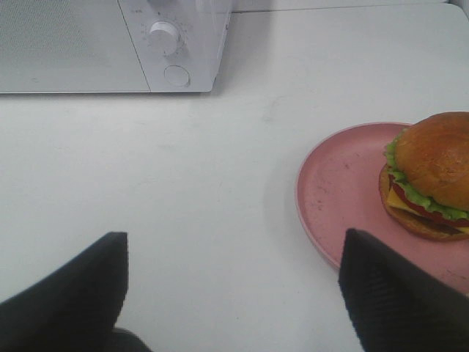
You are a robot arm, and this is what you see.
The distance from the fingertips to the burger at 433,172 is 25.6 centimetres.
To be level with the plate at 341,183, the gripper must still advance 27.7 centimetres.
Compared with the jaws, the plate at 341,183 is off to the right.
